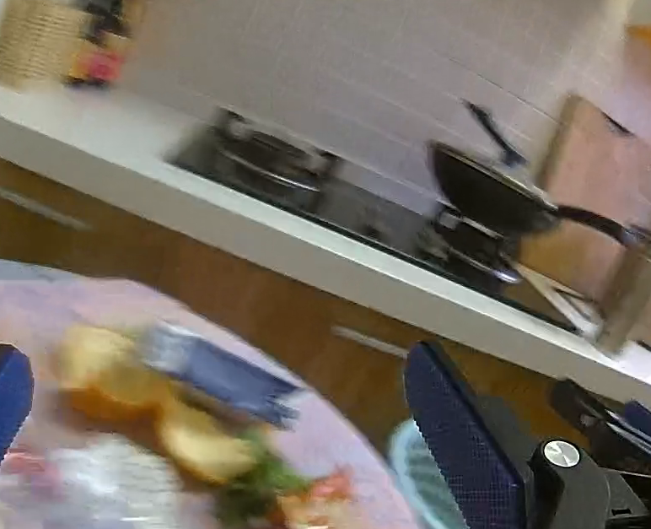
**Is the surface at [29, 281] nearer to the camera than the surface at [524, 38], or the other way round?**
The surface at [29, 281]

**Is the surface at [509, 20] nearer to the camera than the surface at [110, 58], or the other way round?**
The surface at [110, 58]

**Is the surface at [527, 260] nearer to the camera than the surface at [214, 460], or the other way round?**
The surface at [214, 460]

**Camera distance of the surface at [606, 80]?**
Approx. 116.7 centimeters

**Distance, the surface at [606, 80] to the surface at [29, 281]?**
Approx. 136.0 centimeters

